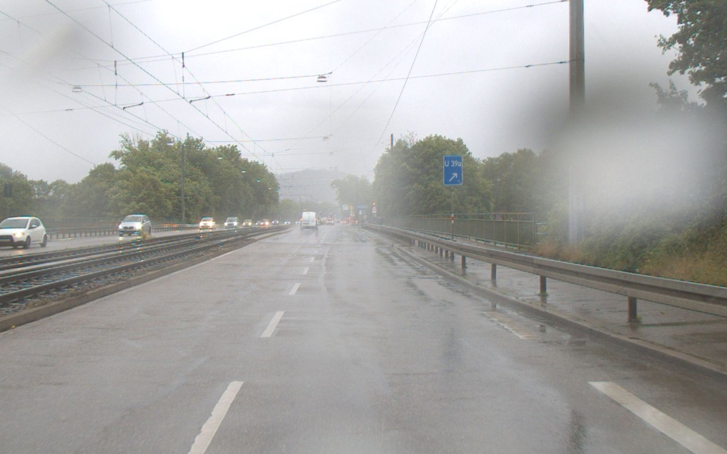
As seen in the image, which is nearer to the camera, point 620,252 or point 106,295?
point 106,295

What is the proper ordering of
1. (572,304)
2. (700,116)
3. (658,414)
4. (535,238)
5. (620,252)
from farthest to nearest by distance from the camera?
(535,238)
(700,116)
(620,252)
(572,304)
(658,414)

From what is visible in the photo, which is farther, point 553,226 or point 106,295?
point 553,226

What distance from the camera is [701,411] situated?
6.93 m

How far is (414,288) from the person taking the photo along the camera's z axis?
91.2 feet

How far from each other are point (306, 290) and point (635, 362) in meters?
9.77

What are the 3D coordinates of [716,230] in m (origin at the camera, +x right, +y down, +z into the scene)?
(7.75, 0.07, 18.88)

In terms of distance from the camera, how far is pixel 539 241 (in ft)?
100

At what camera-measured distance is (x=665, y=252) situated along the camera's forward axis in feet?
62.4

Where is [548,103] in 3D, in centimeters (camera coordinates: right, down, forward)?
(582, -372, 2705)

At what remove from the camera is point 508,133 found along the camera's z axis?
2743 centimetres

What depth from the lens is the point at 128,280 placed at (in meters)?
18.0

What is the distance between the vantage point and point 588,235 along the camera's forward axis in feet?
90.7

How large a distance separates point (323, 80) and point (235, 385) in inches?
1634

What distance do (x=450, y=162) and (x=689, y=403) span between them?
2077 cm

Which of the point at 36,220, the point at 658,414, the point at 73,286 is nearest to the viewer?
the point at 658,414

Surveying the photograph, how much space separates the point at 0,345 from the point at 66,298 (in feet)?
13.7

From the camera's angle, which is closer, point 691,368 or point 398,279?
point 691,368

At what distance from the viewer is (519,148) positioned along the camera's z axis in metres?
27.3

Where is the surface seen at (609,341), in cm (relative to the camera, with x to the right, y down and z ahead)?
(310, 137, 1087)

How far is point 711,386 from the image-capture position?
26.0ft

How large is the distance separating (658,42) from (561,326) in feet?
51.5

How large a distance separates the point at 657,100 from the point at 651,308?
14165mm
